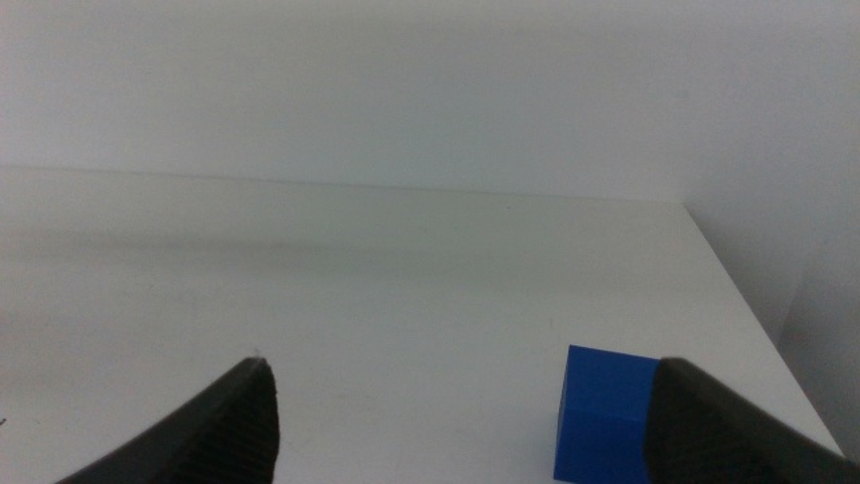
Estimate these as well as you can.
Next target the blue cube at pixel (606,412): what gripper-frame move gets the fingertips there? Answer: Right: 7.5 cm, then down: 9.6 cm, then forward: 13.5 cm.
